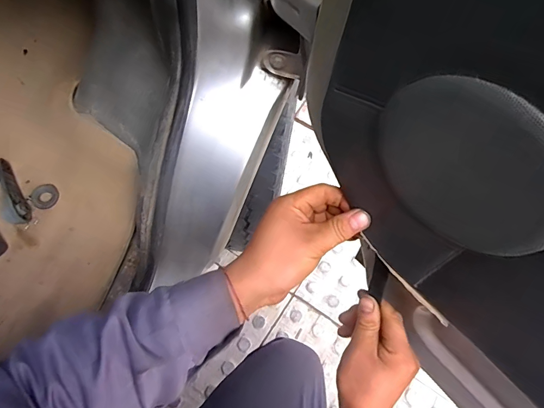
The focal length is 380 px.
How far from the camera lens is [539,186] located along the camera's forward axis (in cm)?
21.0

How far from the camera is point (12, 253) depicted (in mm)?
512

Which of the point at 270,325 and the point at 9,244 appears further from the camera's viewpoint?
the point at 270,325

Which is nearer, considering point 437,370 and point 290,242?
point 290,242

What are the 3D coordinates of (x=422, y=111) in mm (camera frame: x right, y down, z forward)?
(92, -57, 240)

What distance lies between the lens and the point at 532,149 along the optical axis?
20.2cm

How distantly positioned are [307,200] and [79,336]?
24.7 centimetres

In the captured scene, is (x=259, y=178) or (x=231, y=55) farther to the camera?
(x=259, y=178)

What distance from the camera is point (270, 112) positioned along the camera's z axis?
417 mm

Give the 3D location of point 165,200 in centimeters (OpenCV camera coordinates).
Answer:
(-12.5, -0.4, 43.4)

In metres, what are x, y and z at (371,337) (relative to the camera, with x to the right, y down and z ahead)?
(0.103, 0.140, 0.408)

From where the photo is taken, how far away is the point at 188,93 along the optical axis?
0.379m

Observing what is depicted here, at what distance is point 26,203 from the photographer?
1.678 ft

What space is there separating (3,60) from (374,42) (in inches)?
25.52

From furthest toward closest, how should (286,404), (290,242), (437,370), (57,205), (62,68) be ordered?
1. (62,68)
2. (286,404)
3. (57,205)
4. (437,370)
5. (290,242)

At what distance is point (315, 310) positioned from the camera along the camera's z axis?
0.932m

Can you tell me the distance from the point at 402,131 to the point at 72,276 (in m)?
0.462

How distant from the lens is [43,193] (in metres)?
0.540

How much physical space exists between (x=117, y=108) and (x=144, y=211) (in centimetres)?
15.0

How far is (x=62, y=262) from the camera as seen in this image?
1.670ft

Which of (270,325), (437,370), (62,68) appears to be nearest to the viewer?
(437,370)

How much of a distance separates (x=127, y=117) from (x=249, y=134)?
171 millimetres

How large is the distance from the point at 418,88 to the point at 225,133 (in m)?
0.232
